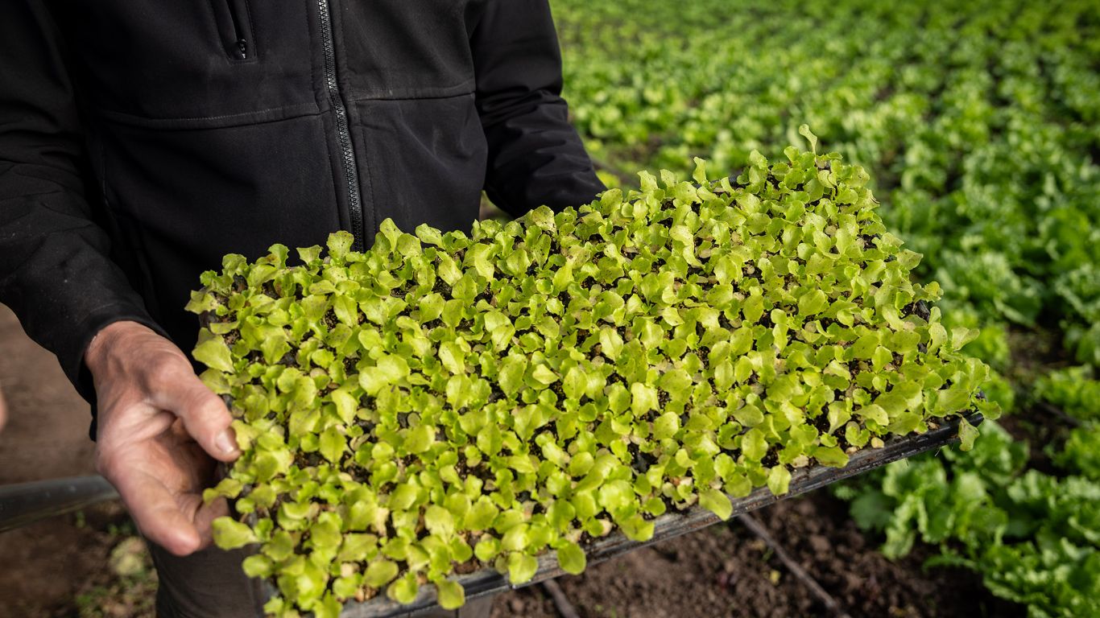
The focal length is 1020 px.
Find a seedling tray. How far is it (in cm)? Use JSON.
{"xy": [664, 524], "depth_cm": 68.8}
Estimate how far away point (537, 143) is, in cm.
100.8
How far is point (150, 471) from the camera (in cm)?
69.8
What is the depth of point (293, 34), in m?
0.833
